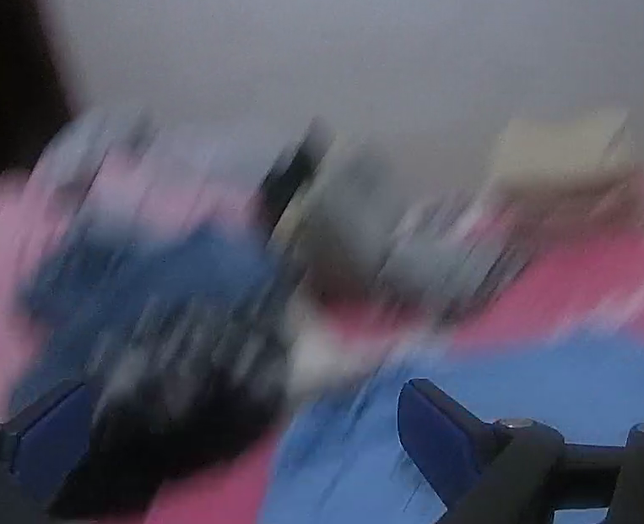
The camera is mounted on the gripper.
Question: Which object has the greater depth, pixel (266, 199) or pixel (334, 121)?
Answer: Pixel (334, 121).

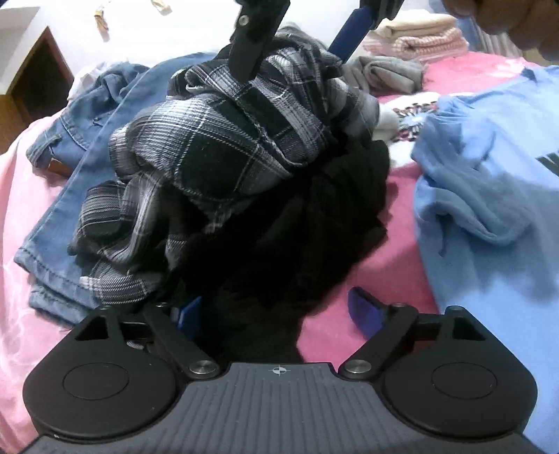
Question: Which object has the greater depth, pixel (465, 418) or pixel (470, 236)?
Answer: Pixel (470, 236).

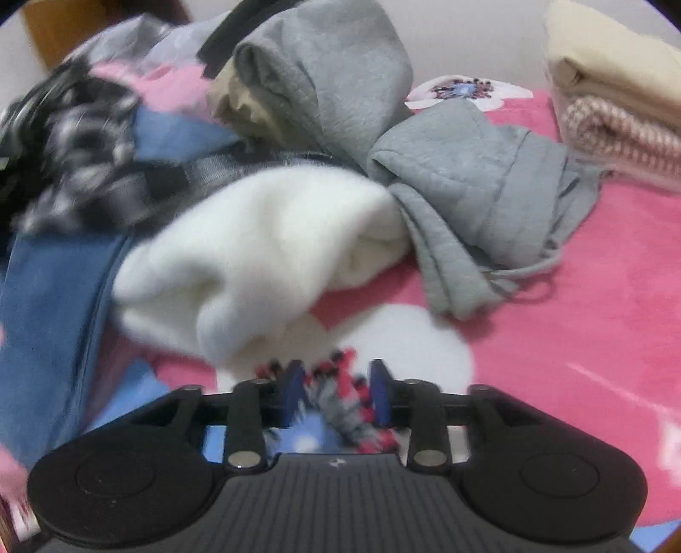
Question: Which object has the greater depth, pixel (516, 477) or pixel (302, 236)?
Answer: Pixel (302, 236).

